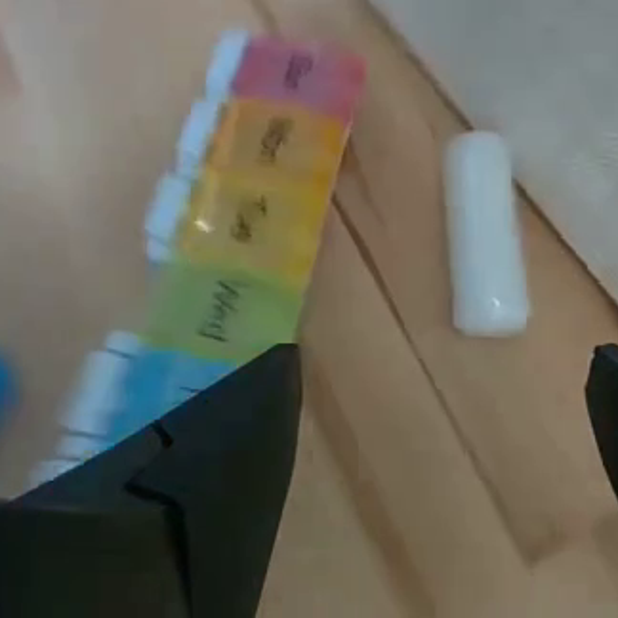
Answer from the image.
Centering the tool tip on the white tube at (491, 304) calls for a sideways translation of 2.2 cm right.
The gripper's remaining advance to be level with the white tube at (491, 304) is 11.0 cm.
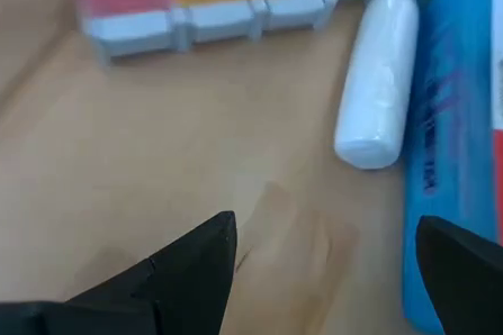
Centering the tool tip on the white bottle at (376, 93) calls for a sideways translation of 2.3 cm right.
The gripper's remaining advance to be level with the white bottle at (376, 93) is 5.0 cm.
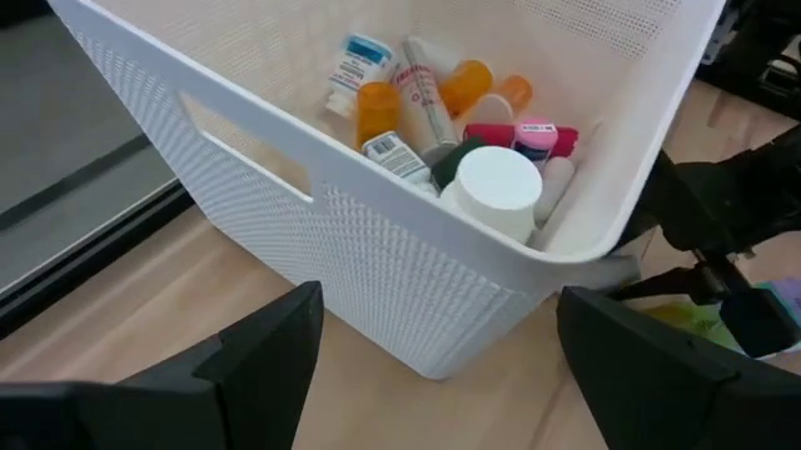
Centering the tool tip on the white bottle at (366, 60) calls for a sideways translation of 4.9 cm left.
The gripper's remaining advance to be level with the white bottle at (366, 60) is 34.0 cm.
